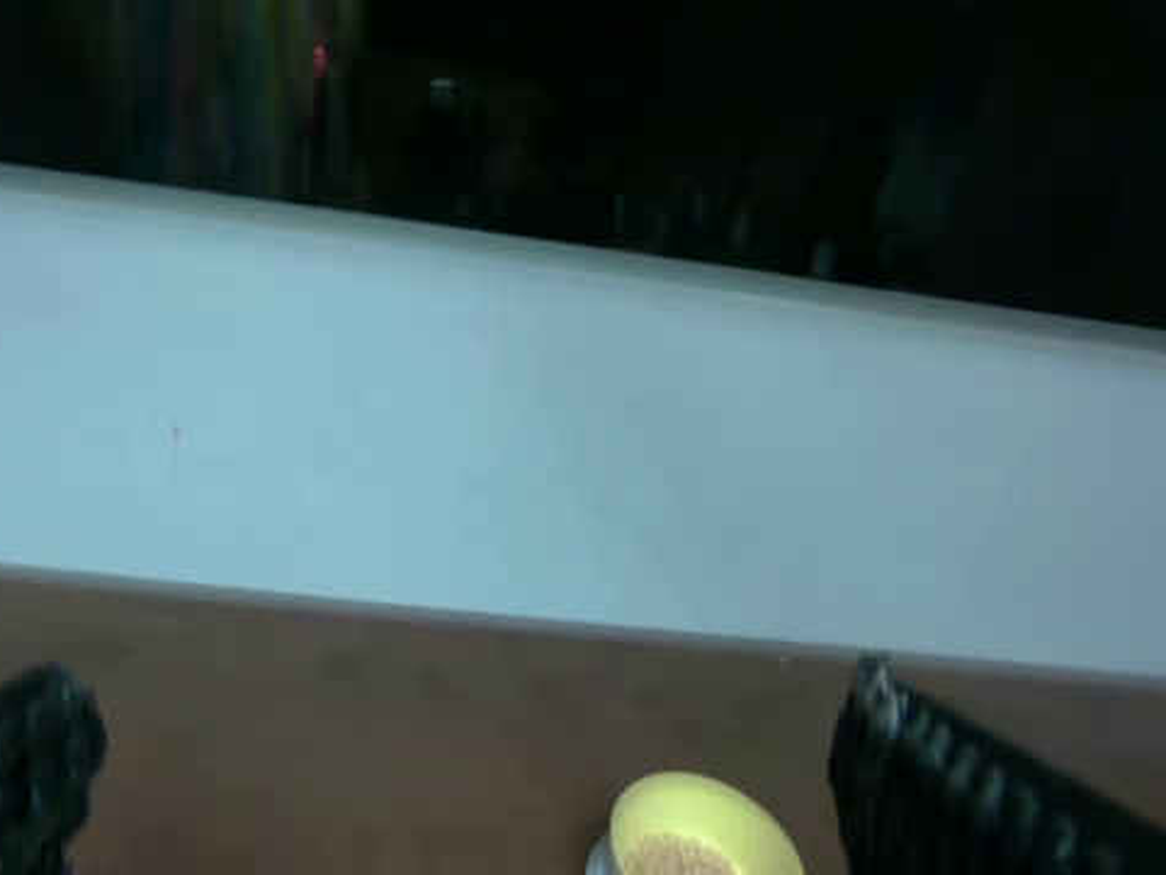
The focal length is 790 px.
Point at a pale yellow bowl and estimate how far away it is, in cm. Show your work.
Position in the image: (676, 803)
Edge pixels: (610, 819), (780, 826)
Size in pixels = √((780 - 610)² + (826 - 819)²) = 170 px
True size ≈ 11.0 cm
Distance = focal length · true size / size in pixels = 790 · 11.0 / 170 = 51.1 cm
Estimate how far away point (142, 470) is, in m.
0.724
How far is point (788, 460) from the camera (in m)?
0.757
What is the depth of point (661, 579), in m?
0.802
